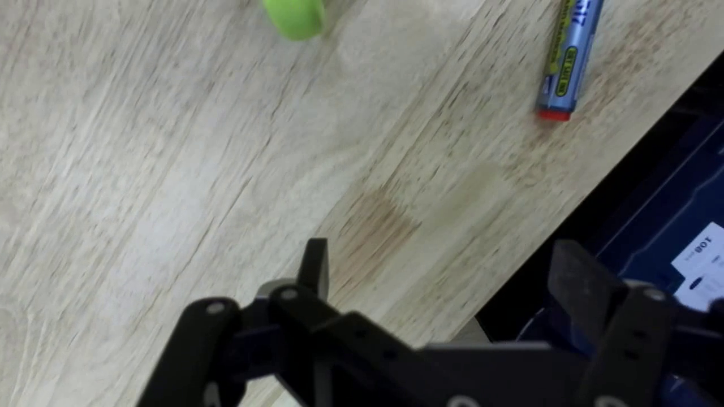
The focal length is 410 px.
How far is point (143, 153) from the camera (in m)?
0.248
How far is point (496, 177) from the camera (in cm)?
25.2
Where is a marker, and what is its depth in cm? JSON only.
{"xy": [568, 56], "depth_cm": 21.3}
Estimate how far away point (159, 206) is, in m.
0.259
